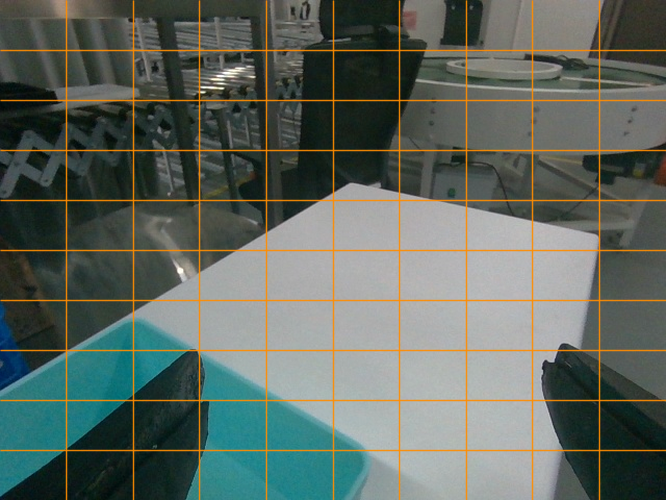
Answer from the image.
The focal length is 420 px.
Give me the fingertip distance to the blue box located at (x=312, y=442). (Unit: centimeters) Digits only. 18.4
